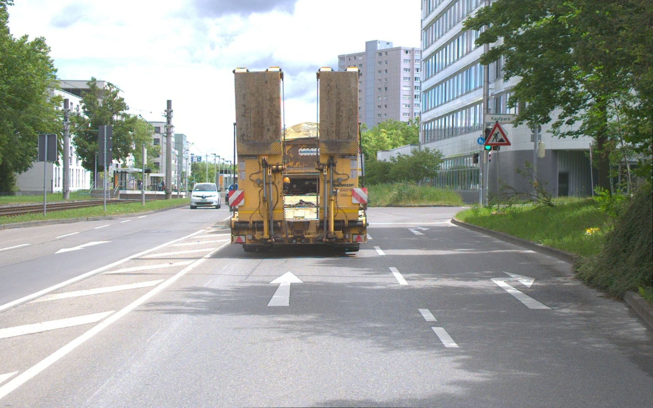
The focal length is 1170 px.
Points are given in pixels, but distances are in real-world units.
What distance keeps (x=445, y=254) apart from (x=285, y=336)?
36.0 ft

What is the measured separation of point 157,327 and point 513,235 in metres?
16.6

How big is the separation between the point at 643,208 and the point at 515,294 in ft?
9.00

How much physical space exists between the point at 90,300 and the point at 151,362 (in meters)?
4.69

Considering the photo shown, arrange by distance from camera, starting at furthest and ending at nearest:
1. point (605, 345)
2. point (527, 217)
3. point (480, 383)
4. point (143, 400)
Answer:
point (527, 217) → point (605, 345) → point (480, 383) → point (143, 400)

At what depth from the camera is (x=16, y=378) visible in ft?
28.4

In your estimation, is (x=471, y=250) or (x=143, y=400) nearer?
(x=143, y=400)

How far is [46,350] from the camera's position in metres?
9.96

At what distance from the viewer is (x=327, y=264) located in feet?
61.7

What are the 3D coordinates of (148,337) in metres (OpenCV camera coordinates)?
(-1.61, 1.25, 10.69)

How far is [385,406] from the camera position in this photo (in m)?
7.83

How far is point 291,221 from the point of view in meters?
21.3

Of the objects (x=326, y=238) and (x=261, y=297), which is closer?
(x=261, y=297)

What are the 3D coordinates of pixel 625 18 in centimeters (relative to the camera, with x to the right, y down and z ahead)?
(360, -216, 1392)

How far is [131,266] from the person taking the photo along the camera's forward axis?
18.7 m

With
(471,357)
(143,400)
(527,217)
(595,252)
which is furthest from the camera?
(527,217)

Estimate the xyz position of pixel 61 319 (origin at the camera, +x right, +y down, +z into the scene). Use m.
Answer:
(-2.71, 1.23, 12.04)

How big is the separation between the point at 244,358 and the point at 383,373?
1229 mm

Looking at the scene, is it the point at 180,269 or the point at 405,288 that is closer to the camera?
the point at 405,288

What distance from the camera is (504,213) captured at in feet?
110

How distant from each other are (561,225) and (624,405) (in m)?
18.1

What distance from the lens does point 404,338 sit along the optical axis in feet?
35.6

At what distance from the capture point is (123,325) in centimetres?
1154
